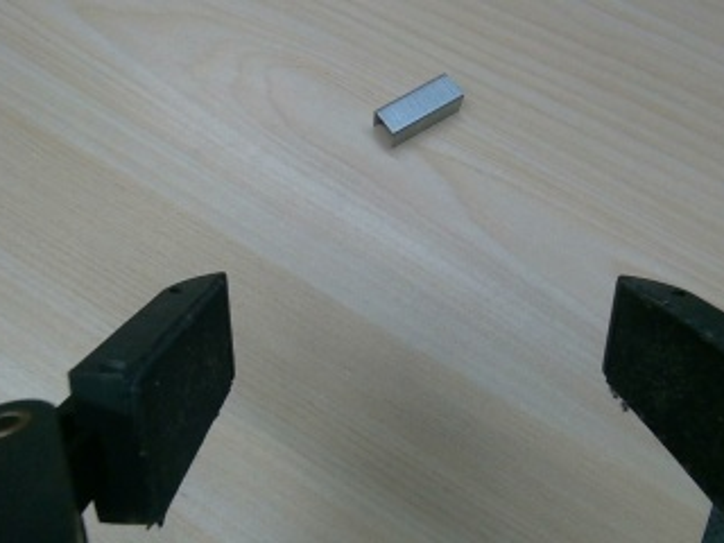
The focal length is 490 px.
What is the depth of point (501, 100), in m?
0.200
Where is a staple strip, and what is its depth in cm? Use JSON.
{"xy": [417, 109], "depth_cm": 18.5}
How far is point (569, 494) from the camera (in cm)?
15.4
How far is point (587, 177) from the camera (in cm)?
19.0
